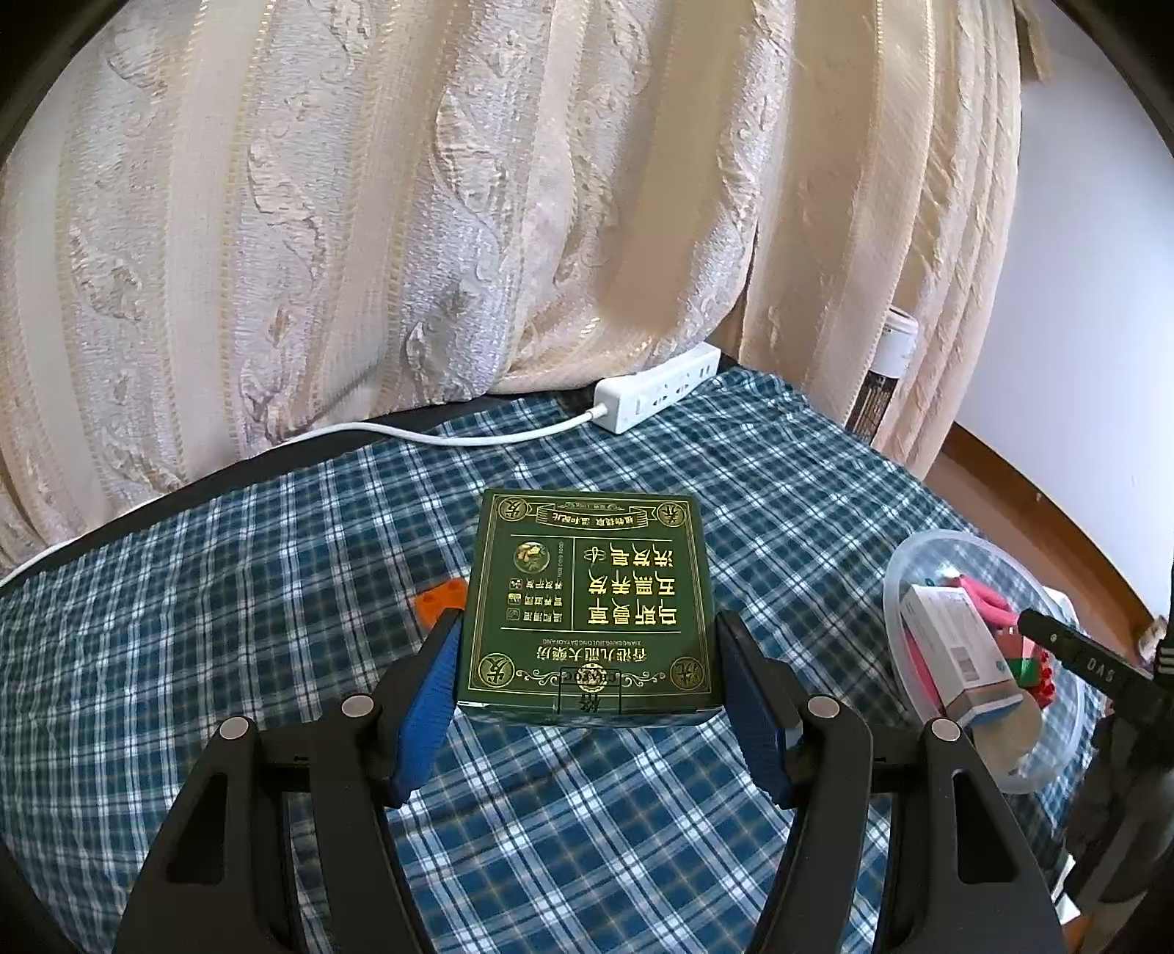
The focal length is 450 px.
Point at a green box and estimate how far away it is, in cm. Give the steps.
Position in the image: (587, 601)
Opposite edges: (466, 603), (714, 613)
Apparent span = √((714 - 466)² + (613 - 603)²) = 248 px
Real span ≈ 6.4 cm
Distance = focal length × real span / apparent span = 450 × 6.4 / 248 = 11.6 cm
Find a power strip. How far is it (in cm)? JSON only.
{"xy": [656, 388], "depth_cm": 41.8}
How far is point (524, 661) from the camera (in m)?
0.10
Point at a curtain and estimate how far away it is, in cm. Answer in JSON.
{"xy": [366, 219], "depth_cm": 25.7}
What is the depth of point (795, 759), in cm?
6.4
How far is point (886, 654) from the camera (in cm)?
23.7
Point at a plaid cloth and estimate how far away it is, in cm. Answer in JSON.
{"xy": [257, 587], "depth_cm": 24.5}
